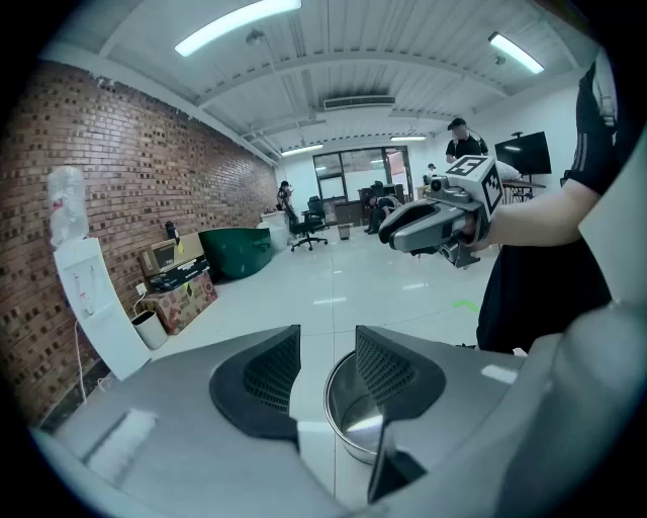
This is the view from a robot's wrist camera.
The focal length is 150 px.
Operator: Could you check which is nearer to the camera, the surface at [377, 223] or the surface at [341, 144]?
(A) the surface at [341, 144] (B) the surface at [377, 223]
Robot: (B)
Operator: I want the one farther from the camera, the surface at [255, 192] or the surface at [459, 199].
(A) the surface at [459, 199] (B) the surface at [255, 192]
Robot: (B)
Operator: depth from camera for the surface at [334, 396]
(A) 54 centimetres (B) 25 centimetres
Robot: (B)
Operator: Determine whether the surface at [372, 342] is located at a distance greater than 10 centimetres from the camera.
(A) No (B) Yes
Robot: (A)
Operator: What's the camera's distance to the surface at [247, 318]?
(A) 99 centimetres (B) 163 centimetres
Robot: (A)
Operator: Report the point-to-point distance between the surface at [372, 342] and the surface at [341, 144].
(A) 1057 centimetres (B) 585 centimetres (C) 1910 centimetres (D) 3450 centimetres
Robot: (B)
